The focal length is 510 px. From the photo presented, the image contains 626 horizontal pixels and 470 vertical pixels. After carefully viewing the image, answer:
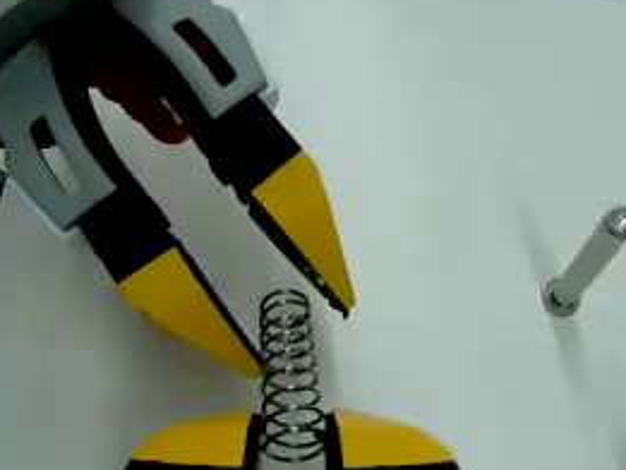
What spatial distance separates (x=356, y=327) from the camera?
0.188 m

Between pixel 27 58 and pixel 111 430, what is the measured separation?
13.1cm

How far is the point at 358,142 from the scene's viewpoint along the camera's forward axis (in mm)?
238

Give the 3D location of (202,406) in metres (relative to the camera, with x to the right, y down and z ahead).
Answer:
(-0.039, 0.063, 0.173)

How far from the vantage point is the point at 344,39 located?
284 mm

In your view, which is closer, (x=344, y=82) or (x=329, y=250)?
(x=329, y=250)

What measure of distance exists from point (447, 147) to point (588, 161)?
0.075m

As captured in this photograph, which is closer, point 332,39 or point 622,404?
point 622,404

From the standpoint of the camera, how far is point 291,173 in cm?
14.4

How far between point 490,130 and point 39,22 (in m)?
0.207

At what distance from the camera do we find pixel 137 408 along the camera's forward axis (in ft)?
0.564

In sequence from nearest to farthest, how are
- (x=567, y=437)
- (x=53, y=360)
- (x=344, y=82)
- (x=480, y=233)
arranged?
1. (x=567, y=437)
2. (x=53, y=360)
3. (x=480, y=233)
4. (x=344, y=82)

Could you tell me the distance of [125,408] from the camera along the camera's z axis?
6.76 inches

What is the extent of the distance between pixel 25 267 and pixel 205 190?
9.3 cm

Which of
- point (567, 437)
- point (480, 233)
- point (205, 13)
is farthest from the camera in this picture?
point (480, 233)

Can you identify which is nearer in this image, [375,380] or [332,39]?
[375,380]

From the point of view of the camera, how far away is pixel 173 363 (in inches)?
7.17

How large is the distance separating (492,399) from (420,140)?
126 millimetres

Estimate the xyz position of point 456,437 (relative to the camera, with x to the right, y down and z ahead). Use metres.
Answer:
(0.050, 0.072, 0.163)

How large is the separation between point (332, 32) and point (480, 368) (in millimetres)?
211

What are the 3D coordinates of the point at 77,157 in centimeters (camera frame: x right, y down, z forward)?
(-6.5, -2.0, 12.8)

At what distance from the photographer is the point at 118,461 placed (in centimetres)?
16.0

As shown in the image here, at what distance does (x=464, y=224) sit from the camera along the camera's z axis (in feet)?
0.692
